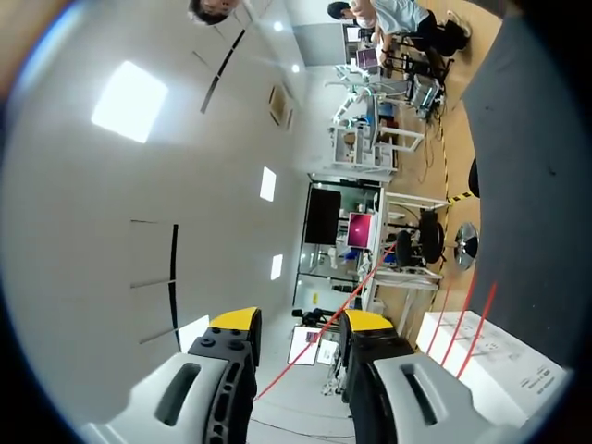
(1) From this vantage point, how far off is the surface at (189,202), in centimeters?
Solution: 183.6 centimeters, roughly.
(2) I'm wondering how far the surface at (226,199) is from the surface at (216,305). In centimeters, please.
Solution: I'd say 153.9 centimeters.
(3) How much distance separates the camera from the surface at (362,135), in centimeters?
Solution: Somewhere near 408.6 centimeters.
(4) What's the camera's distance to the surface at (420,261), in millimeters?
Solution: 2010 millimeters, roughly.
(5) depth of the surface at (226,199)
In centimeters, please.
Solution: The surface at (226,199) sits about 249.1 centimeters away.
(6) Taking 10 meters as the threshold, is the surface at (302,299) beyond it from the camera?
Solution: No
